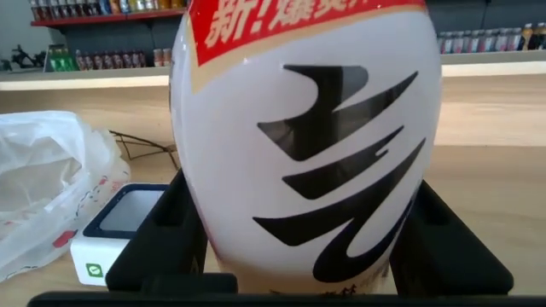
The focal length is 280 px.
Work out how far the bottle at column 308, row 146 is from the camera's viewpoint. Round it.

The depth is 0.06 m.

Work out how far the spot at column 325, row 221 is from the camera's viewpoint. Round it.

The depth is 0.07 m.

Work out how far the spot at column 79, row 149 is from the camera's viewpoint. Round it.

The depth is 0.48 m.

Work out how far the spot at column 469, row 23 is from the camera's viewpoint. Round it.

The depth is 1.50 m.

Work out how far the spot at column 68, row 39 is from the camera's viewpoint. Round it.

The depth is 2.01 m.

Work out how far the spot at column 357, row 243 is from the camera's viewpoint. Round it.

The depth is 0.07 m.

